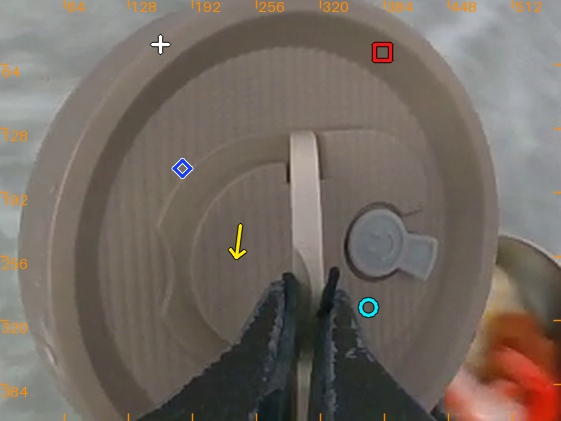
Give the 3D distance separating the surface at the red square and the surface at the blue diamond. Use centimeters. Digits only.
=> 5.2
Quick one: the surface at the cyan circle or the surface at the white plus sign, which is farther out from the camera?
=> surface at the cyan circle
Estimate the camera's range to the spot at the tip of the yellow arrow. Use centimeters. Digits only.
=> 17.0
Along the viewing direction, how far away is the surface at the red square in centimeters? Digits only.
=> 17.3
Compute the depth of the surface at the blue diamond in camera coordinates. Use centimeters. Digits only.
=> 16.7
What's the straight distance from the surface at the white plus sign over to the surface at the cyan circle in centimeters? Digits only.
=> 7.6
